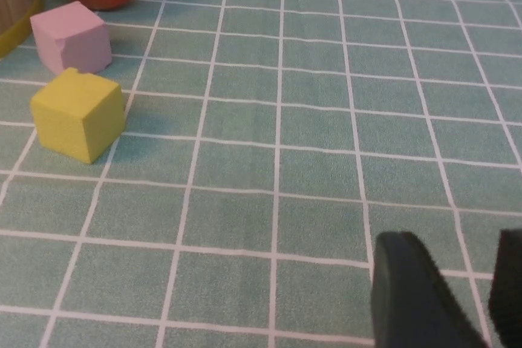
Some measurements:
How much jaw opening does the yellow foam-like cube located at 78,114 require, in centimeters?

About 5.3 cm

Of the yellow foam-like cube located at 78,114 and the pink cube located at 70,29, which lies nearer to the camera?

The yellow foam-like cube

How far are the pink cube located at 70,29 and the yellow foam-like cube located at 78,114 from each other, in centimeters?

About 8.4 cm

